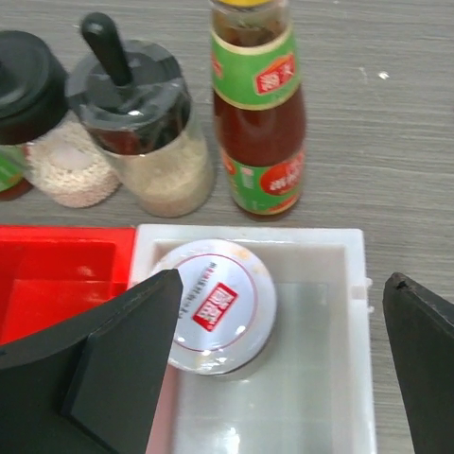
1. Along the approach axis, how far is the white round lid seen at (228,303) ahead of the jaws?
1.1 cm.
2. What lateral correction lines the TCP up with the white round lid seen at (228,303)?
Left by 2.3 cm.
